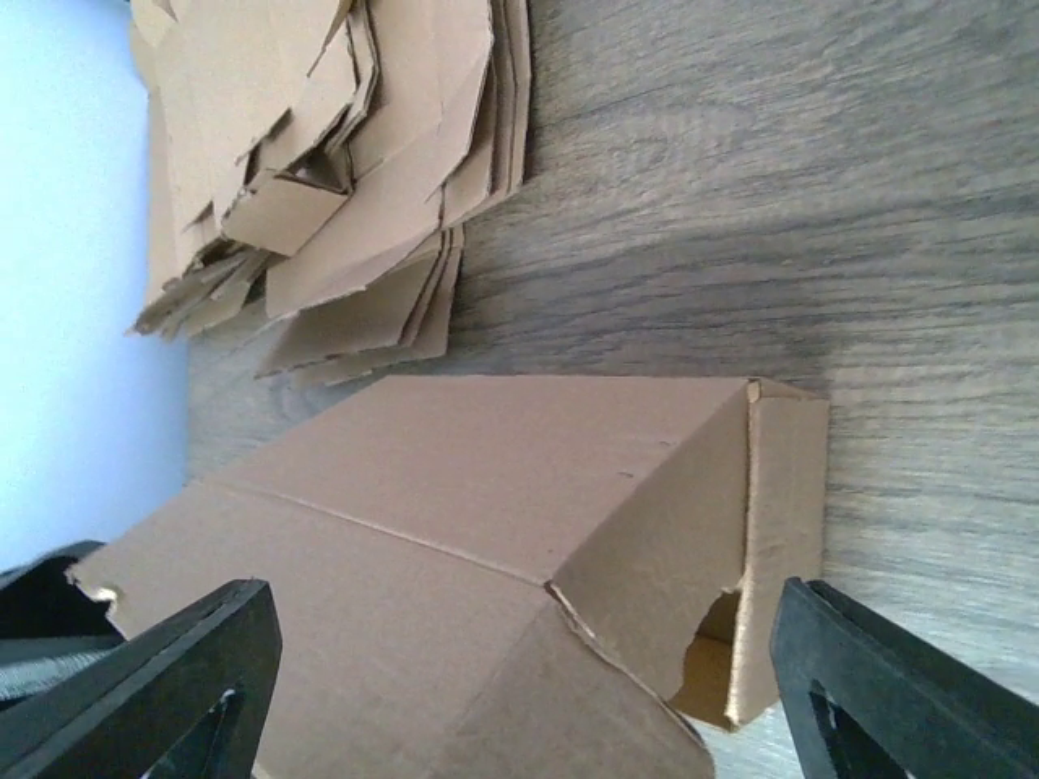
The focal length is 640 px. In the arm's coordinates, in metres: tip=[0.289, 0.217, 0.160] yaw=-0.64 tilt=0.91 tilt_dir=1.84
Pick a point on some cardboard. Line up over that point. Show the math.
Cardboard: at (495, 555)
Going straight down, the gripper lands at: (862, 522)
Offset right in the image ~ -0.036 m
Offset up in the image ~ 0.001 m
Image right, in the arm's axes = (cos(yaw), sin(yaw)) = (cos(-0.64), sin(-0.64)) = (0.802, -0.597)
Image up, in the arm's axes = (-sin(yaw), cos(yaw)) = (0.597, 0.802)
Move = offset right * image right + offset up * image up = -0.036 * (0.802, -0.597) + 0.001 * (0.597, 0.802) = (-0.028, 0.022) m
New position = tip + move = (0.289, 0.217) + (-0.028, 0.022) = (0.261, 0.239) m
Distance to move = sqrt((-0.028)**2 + 0.022**2) = 0.036 m
Lined up already (within 0.02 m)? 0.036 >= 0.02, so no
